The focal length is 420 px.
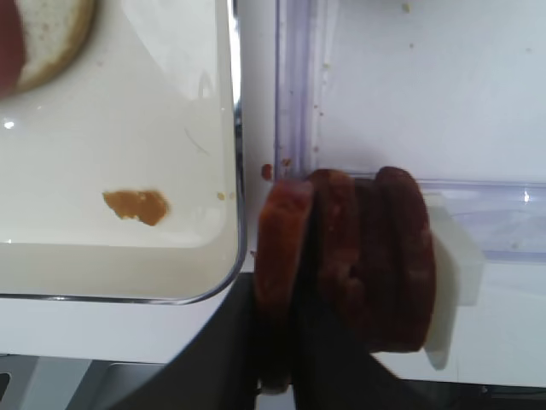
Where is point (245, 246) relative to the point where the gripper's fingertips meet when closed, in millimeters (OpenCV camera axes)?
(-11, -4, 38)

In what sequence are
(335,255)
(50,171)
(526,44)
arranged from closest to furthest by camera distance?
1. (335,255)
2. (526,44)
3. (50,171)

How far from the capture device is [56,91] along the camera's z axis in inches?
6.11

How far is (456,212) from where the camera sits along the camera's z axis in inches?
6.59

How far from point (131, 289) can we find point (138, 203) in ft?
0.114

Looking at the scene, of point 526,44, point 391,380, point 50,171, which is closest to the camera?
point 391,380

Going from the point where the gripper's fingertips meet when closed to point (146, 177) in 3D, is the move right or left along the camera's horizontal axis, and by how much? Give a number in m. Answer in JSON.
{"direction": "left", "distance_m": 0.051}

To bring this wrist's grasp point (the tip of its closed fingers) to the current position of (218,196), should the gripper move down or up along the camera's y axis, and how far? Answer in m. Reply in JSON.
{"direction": "up", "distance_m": 0.023}

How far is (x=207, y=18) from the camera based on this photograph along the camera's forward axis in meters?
0.142

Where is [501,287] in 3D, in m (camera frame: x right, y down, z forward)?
(0.098, 0.041, 0.182)

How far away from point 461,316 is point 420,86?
0.353ft

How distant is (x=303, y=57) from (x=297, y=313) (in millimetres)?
91

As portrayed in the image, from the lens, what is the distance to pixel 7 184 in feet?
0.568

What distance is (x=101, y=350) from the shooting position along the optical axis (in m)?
0.213

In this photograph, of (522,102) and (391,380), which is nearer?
(391,380)

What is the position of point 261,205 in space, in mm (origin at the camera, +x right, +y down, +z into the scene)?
(-6, 6, 171)

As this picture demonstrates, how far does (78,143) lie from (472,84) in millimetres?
148

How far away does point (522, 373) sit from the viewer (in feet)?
0.664

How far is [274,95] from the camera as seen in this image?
153 millimetres

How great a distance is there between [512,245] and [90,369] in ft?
1.288

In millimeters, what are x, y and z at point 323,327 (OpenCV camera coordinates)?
(10, 28, 87)

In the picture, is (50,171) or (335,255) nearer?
(335,255)

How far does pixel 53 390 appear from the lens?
41.2 cm

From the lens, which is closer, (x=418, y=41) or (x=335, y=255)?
(x=335, y=255)

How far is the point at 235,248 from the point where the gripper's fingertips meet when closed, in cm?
5.3

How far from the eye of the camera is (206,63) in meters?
0.148

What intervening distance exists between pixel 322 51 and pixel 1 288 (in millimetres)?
155
